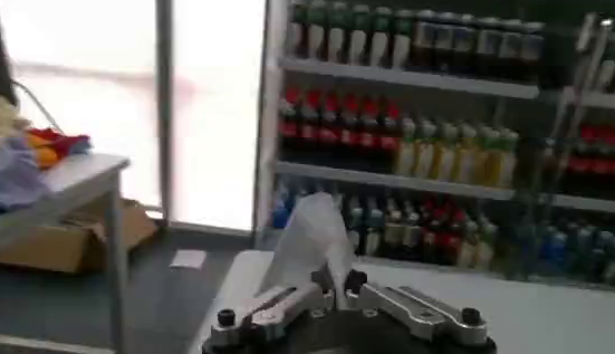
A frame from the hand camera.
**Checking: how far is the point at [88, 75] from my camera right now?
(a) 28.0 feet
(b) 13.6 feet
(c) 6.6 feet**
(c) 6.6 feet

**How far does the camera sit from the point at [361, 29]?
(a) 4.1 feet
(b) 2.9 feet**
(a) 4.1 feet

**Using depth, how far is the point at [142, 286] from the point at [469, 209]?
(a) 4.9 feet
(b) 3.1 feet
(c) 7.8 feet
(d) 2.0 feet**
(a) 4.9 feet

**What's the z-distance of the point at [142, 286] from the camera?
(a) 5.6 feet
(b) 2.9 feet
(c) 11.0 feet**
(a) 5.6 feet

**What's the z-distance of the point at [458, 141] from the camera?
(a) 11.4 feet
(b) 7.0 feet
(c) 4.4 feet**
(c) 4.4 feet

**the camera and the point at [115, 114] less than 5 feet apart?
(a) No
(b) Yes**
(a) No

